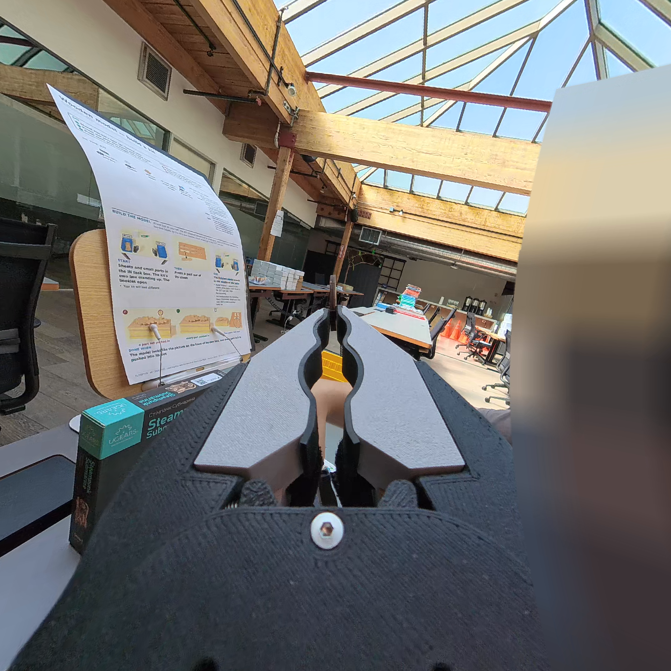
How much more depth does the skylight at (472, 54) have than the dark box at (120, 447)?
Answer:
Approximately 4.19m.
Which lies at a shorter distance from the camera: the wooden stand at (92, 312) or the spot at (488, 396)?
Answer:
The wooden stand at (92, 312).
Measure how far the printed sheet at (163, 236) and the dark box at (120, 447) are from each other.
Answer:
Approximately 0.32m.
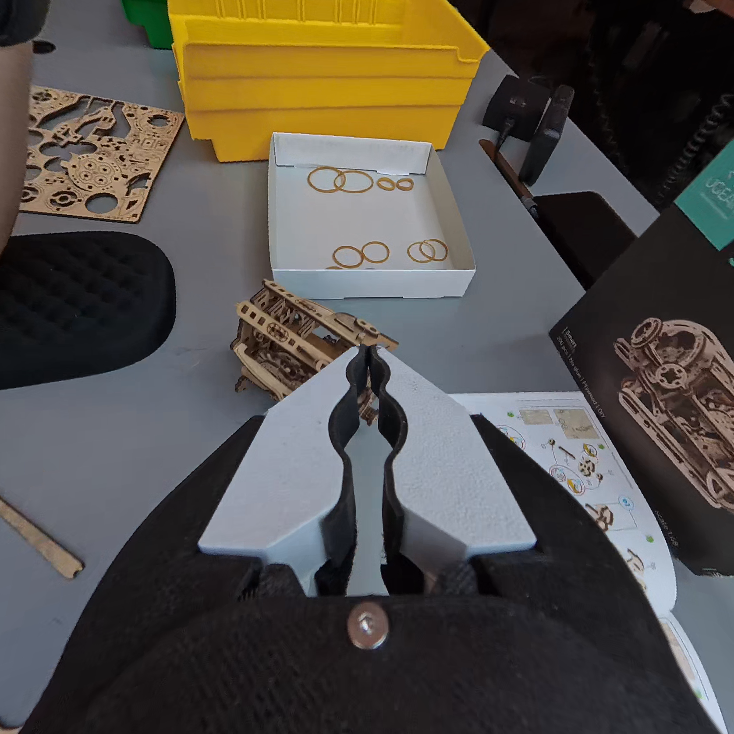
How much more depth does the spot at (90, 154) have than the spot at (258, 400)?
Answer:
Approximately 0.10m.
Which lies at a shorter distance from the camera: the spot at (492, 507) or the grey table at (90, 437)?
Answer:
The spot at (492, 507).
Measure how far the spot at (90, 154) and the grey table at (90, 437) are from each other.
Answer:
Approximately 0.30m.
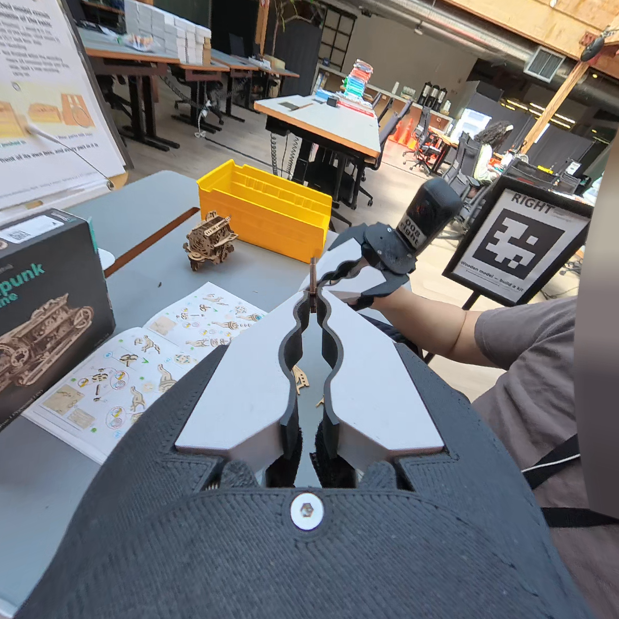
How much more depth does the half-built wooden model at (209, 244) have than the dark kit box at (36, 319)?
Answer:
Approximately 0.25m.
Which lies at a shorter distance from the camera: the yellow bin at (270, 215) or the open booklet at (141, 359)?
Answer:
The open booklet.
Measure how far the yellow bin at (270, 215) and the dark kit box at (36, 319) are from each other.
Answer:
Approximately 0.43m.
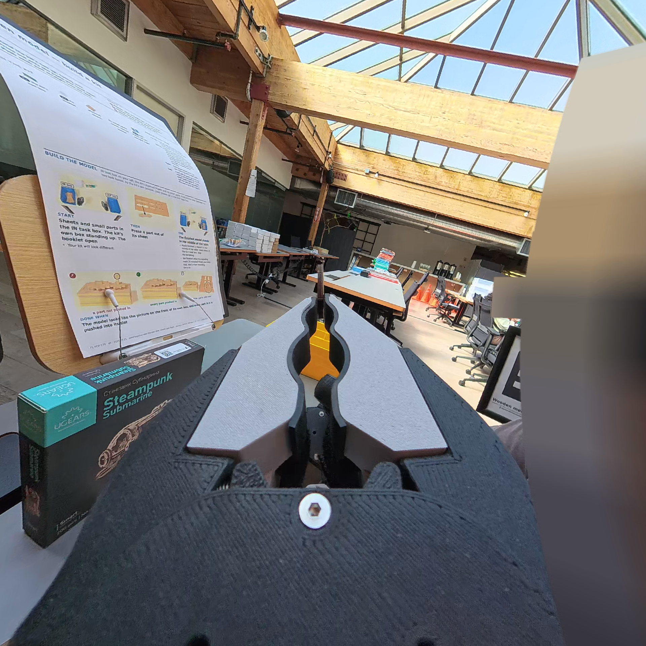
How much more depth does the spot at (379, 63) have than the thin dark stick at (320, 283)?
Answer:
Approximately 4.59m.
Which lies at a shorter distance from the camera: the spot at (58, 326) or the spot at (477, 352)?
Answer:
The spot at (58, 326).
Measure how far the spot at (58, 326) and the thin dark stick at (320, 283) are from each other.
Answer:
Approximately 0.35m.
